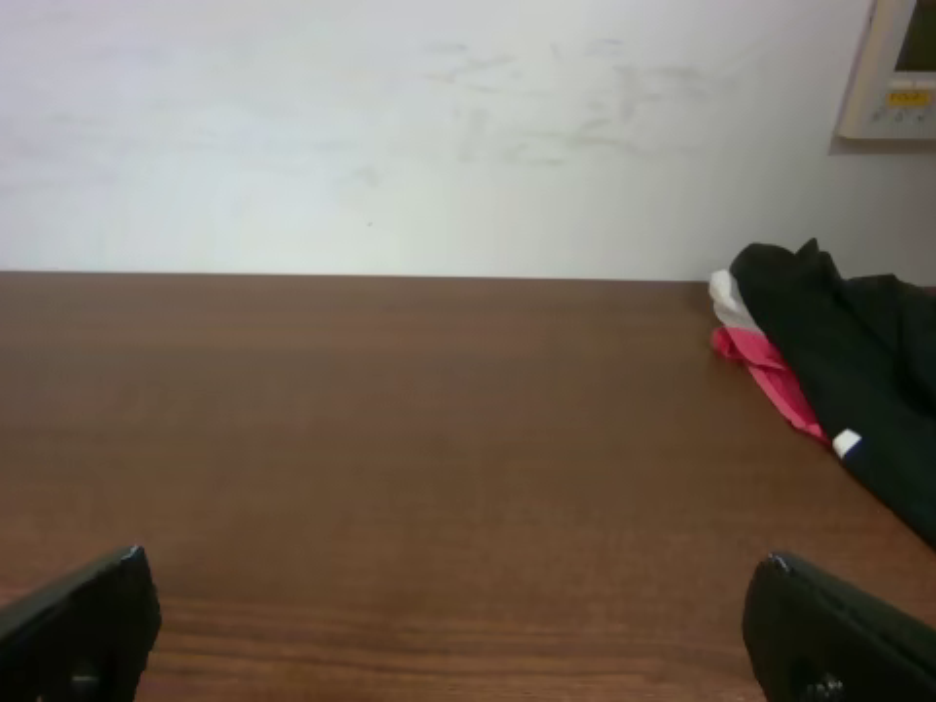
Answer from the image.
> Is the dark cloth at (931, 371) located at the right of the gripper, in this picture?
yes
> Along the approach axis, how far is the dark cloth ahead of the jaws?
approx. 29.5 cm
